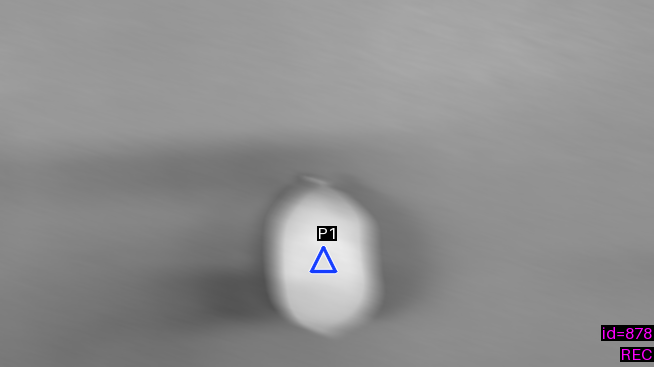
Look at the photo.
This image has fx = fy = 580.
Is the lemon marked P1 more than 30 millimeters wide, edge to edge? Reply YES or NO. YES.
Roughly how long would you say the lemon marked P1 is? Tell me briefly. About 90 millimeters.
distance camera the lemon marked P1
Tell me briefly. 305 millimeters, roughly.
